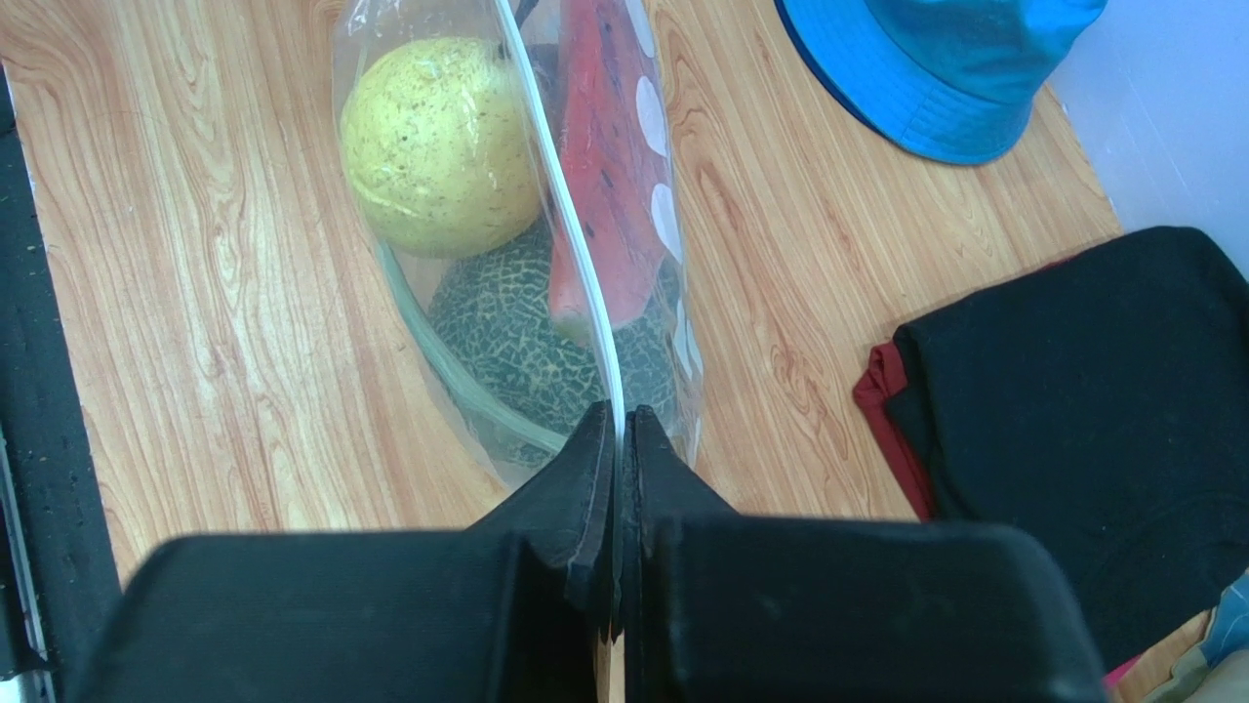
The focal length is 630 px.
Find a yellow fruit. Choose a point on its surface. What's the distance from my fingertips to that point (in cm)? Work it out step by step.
Where the fingertips would meet: at (613, 421), depth ~ 14.9 cm
Yellow fruit: at (435, 138), depth ~ 19.2 cm
Ahead = object depth - fingertip depth = 19.2 - 14.9 = 4.3 cm
Right of the fingertips ~ -5.5 cm
Down from the fingertips ~ -8.2 cm
Straight-line distance = sqrt(ahead**2 + right**2 + down**2) = sqrt(4.3**2 + (-5.5)**2 + (-8.2)**2) = 10.8 cm
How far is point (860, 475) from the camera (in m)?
0.39
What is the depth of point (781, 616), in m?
0.03
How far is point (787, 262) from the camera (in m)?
0.41
